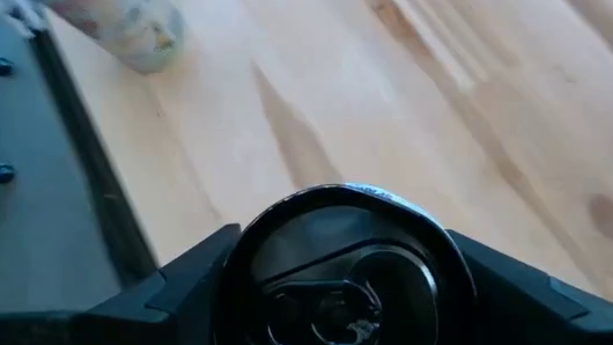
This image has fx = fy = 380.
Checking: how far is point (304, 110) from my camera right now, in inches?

Roughly 10 inches from the viewpoint.

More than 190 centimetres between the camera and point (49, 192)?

No

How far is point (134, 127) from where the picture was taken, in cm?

I'd estimate 27 centimetres.

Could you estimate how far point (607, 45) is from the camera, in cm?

It's 22 centimetres away.

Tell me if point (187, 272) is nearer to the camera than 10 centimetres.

Yes

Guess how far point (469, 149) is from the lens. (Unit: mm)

It's about 226 millimetres away.

